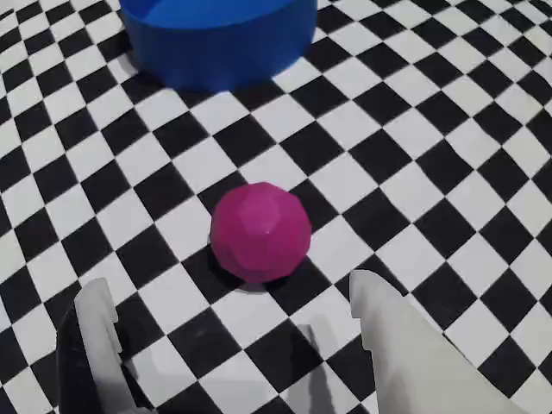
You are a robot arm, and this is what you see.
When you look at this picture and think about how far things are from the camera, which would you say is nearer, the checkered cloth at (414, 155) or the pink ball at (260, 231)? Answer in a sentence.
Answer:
Comparing how far the checkered cloth at (414, 155) and the pink ball at (260, 231) are from the camera, the nearer is the pink ball.
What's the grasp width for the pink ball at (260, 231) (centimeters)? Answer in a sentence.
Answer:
From the image, the width of the pink ball at (260, 231) is estimated at 3.3cm.
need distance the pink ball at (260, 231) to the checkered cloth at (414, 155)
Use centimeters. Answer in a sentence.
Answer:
The 3D distance between the pink ball at (260, 231) and the checkered cloth at (414, 155) comes to 8.3cm.
